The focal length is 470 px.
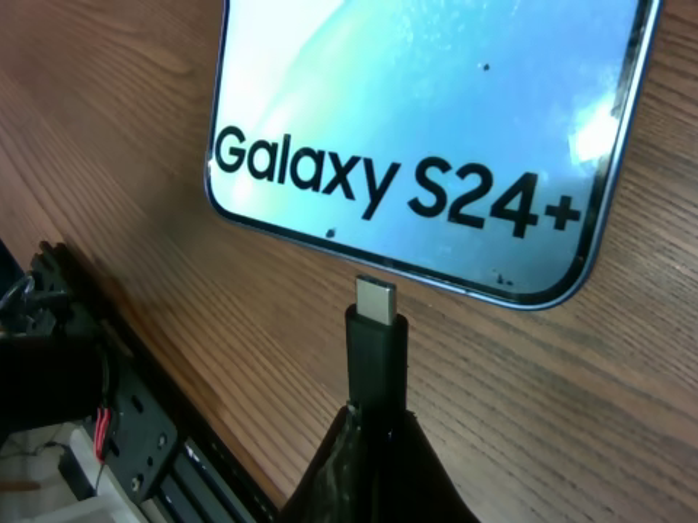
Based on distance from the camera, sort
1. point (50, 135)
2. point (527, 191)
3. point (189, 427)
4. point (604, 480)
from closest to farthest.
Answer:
1. point (527, 191)
2. point (604, 480)
3. point (189, 427)
4. point (50, 135)

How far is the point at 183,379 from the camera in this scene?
0.365m

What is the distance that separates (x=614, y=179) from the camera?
2.26 inches

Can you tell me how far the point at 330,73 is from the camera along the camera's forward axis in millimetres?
78

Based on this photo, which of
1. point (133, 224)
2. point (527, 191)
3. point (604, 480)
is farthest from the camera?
point (133, 224)

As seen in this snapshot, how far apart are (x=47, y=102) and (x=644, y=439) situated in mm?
598

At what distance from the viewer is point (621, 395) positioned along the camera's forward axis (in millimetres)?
208

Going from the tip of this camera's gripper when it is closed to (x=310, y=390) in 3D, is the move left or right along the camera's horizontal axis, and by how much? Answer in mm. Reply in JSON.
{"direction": "left", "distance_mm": 31}

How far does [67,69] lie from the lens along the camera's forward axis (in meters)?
0.498

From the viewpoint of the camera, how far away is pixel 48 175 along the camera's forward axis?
0.500m

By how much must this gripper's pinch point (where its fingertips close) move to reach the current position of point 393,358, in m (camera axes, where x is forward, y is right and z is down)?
(-0.010, 0.000, -0.017)

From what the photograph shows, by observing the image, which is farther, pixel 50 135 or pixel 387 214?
pixel 50 135

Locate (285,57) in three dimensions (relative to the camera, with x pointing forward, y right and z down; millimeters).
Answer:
(82, -11, -35)

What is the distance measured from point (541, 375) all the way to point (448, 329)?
0.176ft

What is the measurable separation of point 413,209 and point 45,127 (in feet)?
1.843

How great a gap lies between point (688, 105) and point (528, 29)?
198 mm

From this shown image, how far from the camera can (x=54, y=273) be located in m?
0.433

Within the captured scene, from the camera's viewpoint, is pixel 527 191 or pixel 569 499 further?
pixel 569 499

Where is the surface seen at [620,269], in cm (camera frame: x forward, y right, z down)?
(21.3, 12.9, 0.4)

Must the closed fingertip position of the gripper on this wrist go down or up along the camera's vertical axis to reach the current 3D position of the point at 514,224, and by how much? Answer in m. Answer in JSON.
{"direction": "up", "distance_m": 0.040}

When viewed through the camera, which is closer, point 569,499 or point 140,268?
point 569,499

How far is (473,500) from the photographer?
0.790ft

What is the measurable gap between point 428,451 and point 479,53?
0.060 meters

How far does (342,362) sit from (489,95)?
0.243 meters

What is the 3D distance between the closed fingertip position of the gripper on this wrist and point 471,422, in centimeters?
16.8

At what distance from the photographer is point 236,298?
34.3cm

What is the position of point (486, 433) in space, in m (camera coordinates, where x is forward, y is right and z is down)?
(0.240, 0.072, 0.090)
